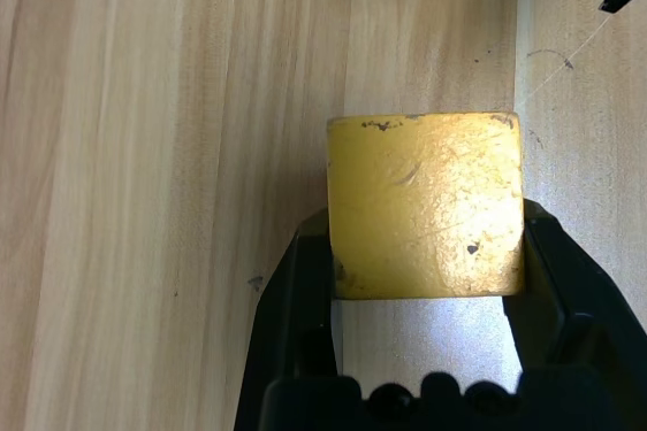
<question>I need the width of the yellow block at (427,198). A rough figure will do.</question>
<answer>4 centimeters.</answer>
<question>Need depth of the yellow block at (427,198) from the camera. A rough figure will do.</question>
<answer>10 centimeters.</answer>
